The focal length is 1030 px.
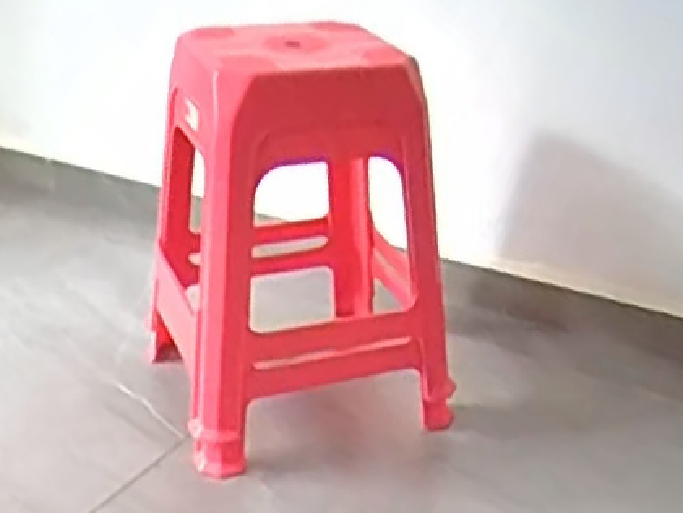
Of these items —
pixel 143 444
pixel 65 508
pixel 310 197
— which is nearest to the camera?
pixel 65 508

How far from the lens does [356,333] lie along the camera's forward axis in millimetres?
1352

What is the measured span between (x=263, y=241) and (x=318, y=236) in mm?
90

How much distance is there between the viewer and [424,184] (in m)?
1.363

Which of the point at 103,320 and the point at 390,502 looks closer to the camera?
the point at 390,502

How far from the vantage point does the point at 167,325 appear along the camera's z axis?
5.070 ft

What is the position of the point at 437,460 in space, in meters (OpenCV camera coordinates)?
(0.127, 0.271, 1.368)

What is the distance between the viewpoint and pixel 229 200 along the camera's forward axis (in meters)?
1.280

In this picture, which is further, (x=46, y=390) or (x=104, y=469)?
(x=46, y=390)

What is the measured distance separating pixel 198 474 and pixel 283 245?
44.7cm

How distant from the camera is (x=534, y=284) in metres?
1.717

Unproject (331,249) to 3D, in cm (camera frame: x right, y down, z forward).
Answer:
(-1.5, -1.2, 166.3)

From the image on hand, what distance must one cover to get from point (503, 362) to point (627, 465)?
31.3 cm

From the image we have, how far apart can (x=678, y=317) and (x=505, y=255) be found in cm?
36.3

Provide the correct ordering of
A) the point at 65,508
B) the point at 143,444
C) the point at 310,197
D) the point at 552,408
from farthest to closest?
the point at 310,197 → the point at 552,408 → the point at 143,444 → the point at 65,508

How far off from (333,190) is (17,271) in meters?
0.640

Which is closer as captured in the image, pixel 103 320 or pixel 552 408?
pixel 552 408

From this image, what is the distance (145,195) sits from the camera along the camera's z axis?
216.7 cm

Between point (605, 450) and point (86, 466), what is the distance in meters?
0.699

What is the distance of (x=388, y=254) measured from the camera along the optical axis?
1650mm

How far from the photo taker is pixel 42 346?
5.464ft

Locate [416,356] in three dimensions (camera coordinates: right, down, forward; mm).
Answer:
(101, 135, 1397)

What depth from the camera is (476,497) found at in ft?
4.196
